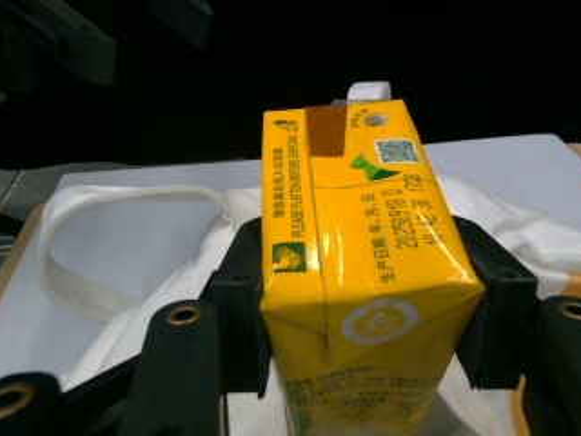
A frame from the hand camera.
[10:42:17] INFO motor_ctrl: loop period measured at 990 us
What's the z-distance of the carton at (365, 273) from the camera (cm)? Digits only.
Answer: 6.4
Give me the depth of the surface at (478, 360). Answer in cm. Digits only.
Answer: 7.2
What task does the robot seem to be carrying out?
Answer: It seems to be gripping a yellow drink carton to pick it up or place it near a white cloth bag.
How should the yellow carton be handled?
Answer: Hold it by its sides with gentle, even pressure so it doesn't get crushed or leak.
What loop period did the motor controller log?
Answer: 990 us
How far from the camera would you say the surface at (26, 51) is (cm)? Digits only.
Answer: 25.7
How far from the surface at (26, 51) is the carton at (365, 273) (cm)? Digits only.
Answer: 28.4
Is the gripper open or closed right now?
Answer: Closed around an object
